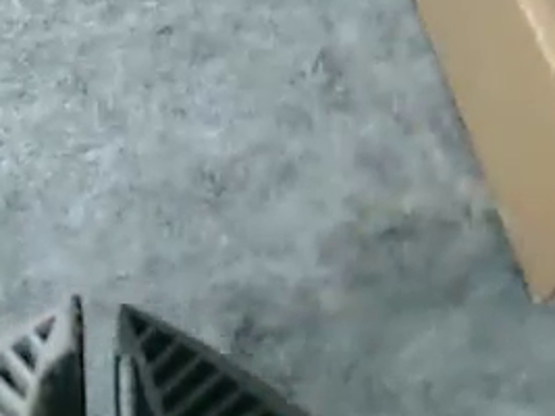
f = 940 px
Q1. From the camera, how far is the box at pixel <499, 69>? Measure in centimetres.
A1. 17.3 cm, roughly.

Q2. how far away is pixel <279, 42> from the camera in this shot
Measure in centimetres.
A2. I'd estimate 19.6 cm.

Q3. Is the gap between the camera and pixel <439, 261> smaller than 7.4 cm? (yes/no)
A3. no

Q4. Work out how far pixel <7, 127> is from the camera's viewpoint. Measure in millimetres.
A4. It's 181 mm away.

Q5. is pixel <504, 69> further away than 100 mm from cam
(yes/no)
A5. yes

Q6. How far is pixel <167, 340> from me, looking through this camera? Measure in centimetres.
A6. 11.6 cm from the camera.

